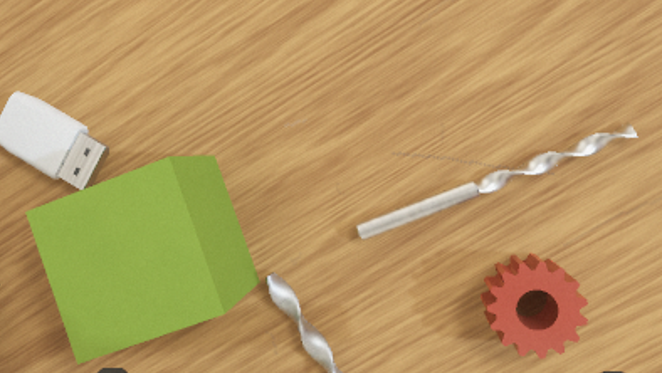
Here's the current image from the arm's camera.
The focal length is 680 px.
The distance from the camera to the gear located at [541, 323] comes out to 174 mm.
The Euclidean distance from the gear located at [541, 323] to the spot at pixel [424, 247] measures 34 mm.
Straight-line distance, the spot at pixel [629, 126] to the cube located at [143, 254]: 122 mm.
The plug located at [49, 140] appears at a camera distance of 186 mm.
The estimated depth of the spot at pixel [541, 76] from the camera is 179 mm.
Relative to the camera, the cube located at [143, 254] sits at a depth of 154 mm.
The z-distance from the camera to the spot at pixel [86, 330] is 157 mm.
